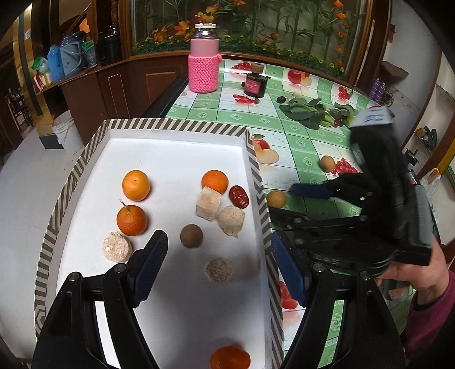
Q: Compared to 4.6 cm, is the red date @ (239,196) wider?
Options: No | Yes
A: No
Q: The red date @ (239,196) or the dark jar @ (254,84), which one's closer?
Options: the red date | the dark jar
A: the red date
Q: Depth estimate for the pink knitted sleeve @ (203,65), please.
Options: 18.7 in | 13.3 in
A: 13.3 in
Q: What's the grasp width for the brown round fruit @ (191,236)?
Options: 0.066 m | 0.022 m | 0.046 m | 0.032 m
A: 0.022 m
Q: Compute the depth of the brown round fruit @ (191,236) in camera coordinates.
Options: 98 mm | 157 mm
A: 157 mm
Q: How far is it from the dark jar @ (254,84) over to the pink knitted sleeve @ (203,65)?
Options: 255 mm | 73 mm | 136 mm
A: 136 mm
